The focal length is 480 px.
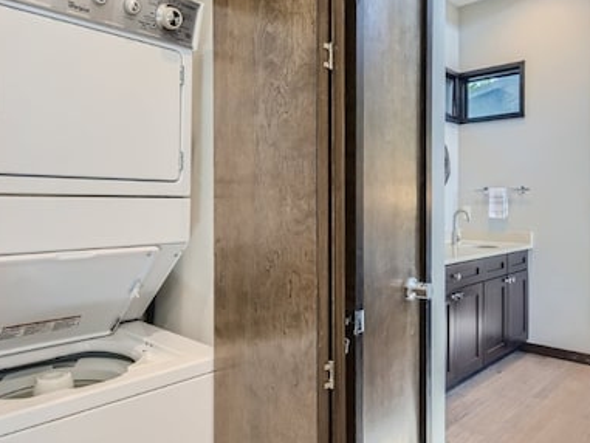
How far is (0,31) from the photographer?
1056mm

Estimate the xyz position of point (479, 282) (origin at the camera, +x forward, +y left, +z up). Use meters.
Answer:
(3.19, -1.22, -0.40)

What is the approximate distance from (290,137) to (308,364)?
1.73ft

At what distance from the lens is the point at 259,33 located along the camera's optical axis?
1200mm

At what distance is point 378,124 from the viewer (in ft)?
4.34

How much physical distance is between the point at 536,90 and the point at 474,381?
2.32 meters

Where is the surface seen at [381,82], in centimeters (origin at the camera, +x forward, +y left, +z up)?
(133, -24, 39)

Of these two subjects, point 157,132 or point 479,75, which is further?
point 479,75

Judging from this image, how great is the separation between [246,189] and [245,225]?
0.31 feet

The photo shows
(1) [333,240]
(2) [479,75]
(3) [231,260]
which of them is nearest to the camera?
(1) [333,240]

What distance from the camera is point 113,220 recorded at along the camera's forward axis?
4.20 ft

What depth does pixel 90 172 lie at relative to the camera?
4.01 ft

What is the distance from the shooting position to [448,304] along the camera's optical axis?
287cm

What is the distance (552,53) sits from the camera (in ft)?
12.2

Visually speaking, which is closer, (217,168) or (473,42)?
(217,168)

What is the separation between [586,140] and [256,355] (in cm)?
337

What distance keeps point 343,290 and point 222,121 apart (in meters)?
0.60

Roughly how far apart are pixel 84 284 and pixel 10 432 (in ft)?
1.38

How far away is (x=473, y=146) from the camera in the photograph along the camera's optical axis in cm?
424

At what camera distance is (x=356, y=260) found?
3.60 ft

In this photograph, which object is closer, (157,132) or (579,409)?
(157,132)

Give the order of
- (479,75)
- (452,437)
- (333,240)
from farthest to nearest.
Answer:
1. (479,75)
2. (452,437)
3. (333,240)

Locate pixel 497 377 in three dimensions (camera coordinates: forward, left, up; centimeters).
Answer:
(340, -142, -109)
